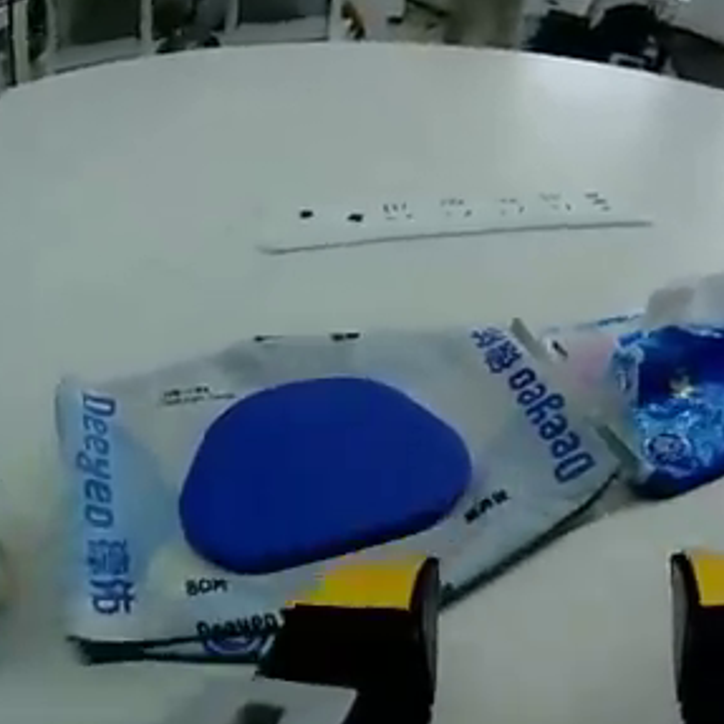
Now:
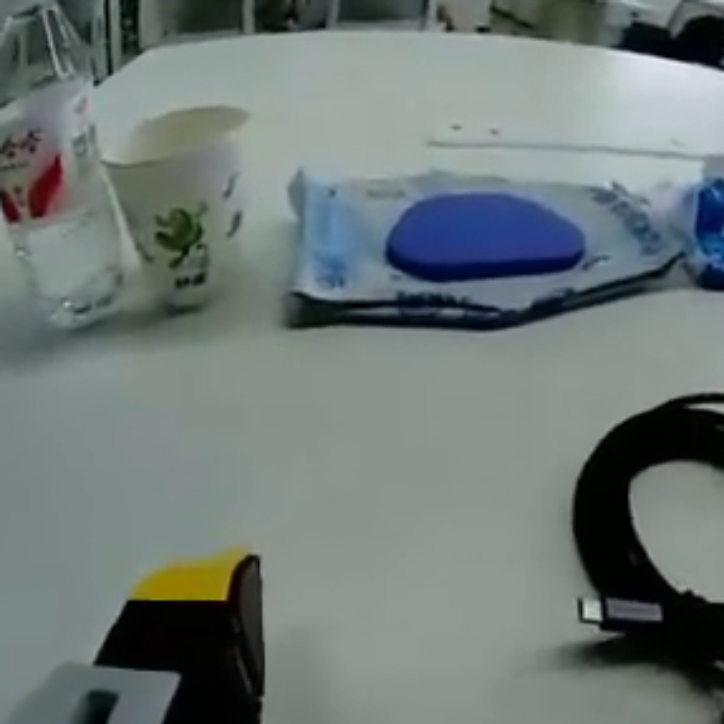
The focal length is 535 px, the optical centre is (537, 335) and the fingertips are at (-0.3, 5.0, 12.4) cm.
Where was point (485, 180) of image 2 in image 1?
[327, 346]
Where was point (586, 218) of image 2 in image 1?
[472, 411]
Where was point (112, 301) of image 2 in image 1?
out of view
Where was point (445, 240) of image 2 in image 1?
[267, 495]
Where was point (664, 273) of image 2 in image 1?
[591, 505]
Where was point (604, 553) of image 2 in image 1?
out of view
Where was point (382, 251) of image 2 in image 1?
[178, 524]
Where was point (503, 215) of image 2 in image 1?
[350, 424]
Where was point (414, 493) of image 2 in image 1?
out of view
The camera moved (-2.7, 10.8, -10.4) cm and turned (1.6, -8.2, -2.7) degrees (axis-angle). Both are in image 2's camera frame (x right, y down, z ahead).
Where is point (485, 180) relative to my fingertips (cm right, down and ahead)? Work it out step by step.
Same point in image 1: (327, 346)
Lens distortion: small
Without the rotation = (327, 346) rotated by (-1.6, 8.2, 2.7) degrees = (410, 352)
Parallax in y = 352 - 180 = 172 px
Pixels from centre = 352 - 335 = 17 px
Depth = (focal length · move down - pixels from centre · move ahead) / parallax = (535 · 10.8 - 17 · (-10.4)) / 172 = (5778 - (-176.8)) / 172 = 5954.8 / 172 = 34.6 cm
Right of the camera ≈ -3.5 cm
Down from the camera ≈ -10.4 cm
From the fingertips = (right, down, depth) - fingertips = (-3.5, -10.4, 34.6) - (-0.3, 5.0, 12.4) = (-3.2, -15.4, 22.2) cm
Between the fingers? no
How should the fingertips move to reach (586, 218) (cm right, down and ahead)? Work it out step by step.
Same point in image 1: (472, 411)
Lens distortion: small
Without the rotation = (472, 411) rotated by (-1.6, 8.2, 2.7) degrees = (545, 424)
Parallax in y = 424 - 218 = 206 px
Pixels from centre = 424 - 335 = 89 px
Depth = (focal length · move down - pixels from centre · move ahead) / parallax = (535 · 10.8 - 89 · (-10.4)) / 206 = (5778 - (-925.6)) / 206 = 6703.6 / 206 = 32.5 cm
Right of the camera ≈ 3.0 cm
Down from the camera ≈ -7.3 cm
From the fingertips = (right, down, depth) - fingertips = (3.0, -7.3, 32.5) - (-0.3, 5.0, 12.4) = (3.3, -12.3, 20.1) cm
Between the fingers? no
